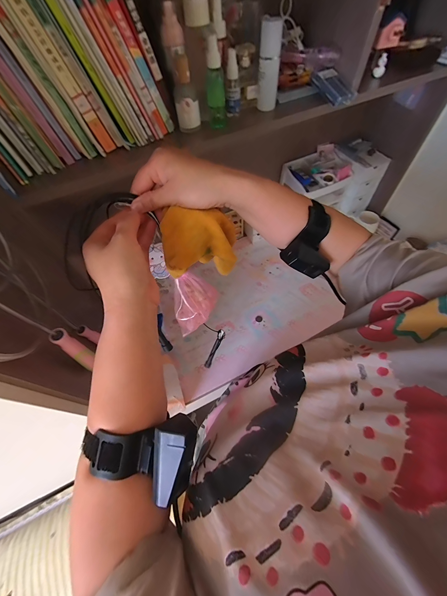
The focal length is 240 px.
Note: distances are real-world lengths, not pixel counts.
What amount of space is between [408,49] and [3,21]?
85.1cm

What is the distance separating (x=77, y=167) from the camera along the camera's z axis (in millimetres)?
442

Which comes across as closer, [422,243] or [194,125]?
[194,125]

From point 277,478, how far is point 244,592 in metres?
0.064

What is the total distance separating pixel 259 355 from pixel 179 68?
69.8 centimetres

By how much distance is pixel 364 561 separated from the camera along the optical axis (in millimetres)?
131

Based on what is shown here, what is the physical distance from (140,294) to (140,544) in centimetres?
21.9

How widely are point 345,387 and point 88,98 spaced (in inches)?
21.77

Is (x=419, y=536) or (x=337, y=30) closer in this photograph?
(x=419, y=536)

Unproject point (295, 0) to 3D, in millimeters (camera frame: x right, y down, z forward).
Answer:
(168, -691, 563)

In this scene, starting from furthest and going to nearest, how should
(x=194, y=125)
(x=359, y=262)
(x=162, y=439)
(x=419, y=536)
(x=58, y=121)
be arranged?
(x=194, y=125)
(x=58, y=121)
(x=359, y=262)
(x=162, y=439)
(x=419, y=536)

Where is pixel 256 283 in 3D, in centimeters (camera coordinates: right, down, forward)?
(12.4, -5.5, 89.6)

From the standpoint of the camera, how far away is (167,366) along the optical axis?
70.7 centimetres

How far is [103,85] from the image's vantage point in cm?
38.2

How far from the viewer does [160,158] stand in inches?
10.62

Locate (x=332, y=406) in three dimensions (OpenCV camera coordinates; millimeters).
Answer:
(98, 98, 217)

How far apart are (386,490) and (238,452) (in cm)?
11.9

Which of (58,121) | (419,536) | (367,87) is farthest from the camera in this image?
(367,87)

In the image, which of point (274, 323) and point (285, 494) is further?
point (274, 323)

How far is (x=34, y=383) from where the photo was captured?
290 millimetres

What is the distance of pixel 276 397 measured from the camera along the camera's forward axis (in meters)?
0.259

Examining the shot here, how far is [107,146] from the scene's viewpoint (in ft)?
1.467

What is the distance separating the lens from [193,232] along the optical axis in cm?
29.5
